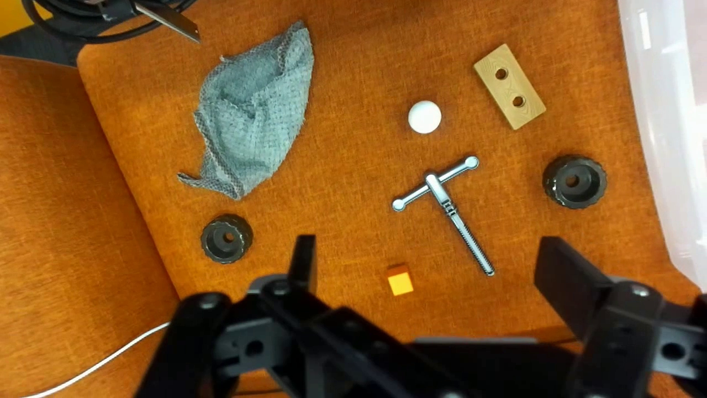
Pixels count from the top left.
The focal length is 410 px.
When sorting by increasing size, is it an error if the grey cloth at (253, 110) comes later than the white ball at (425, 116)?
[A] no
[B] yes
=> A
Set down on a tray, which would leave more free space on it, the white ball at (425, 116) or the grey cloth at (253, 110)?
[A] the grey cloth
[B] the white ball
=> B
